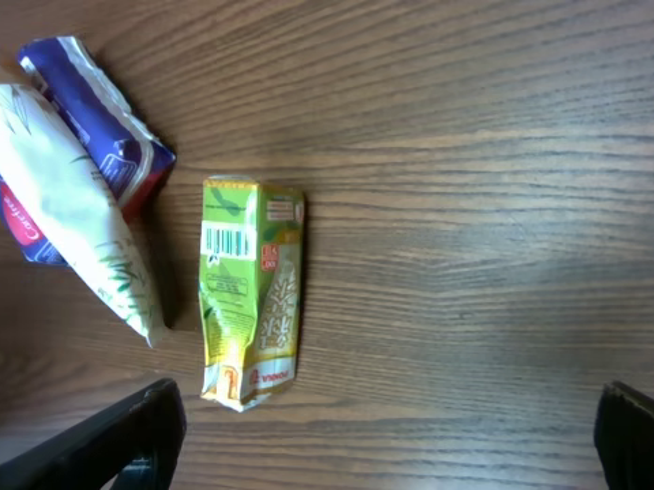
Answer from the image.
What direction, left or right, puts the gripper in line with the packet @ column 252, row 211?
Left.

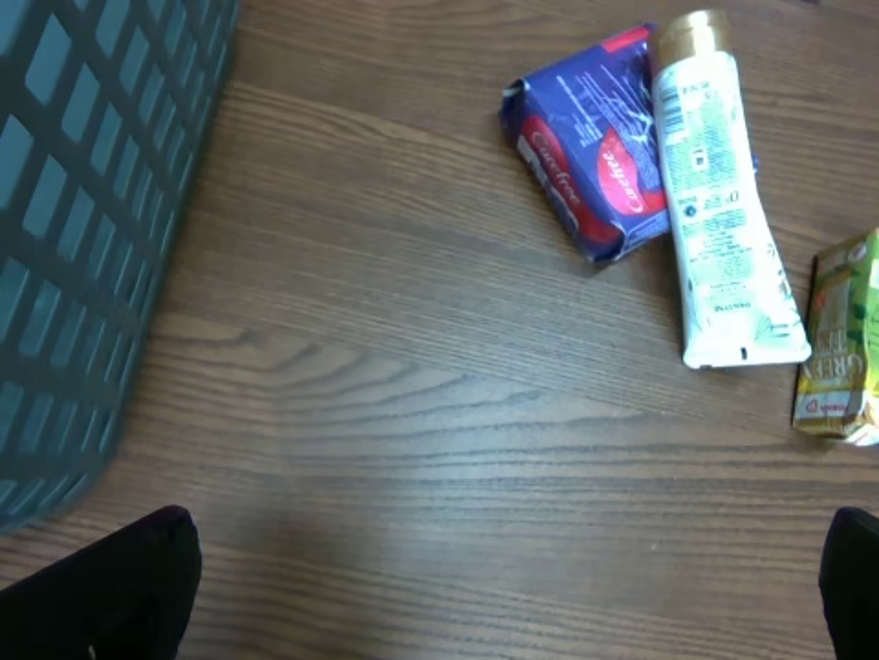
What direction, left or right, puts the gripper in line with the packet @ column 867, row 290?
Right.

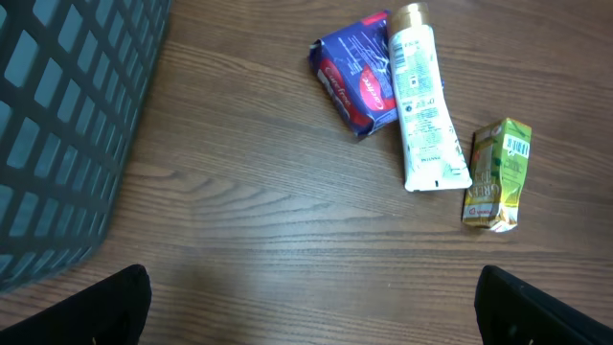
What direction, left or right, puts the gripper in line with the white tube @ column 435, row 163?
Right.

